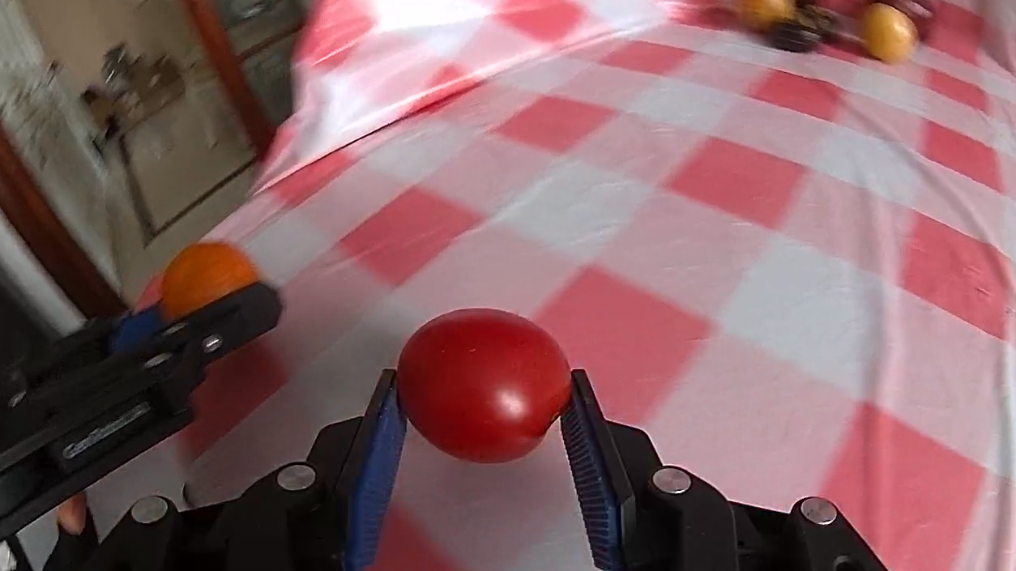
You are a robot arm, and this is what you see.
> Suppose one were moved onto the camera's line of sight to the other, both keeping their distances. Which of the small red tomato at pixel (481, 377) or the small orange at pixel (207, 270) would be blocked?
the small orange
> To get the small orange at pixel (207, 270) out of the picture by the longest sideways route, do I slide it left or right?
right
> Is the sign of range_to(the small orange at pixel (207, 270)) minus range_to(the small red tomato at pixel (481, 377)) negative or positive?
positive
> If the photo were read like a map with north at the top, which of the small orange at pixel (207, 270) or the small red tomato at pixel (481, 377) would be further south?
the small red tomato
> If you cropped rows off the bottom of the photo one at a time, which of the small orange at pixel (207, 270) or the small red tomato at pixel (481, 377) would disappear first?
the small red tomato
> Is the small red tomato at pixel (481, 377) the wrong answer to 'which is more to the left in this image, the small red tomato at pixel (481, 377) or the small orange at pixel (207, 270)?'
yes
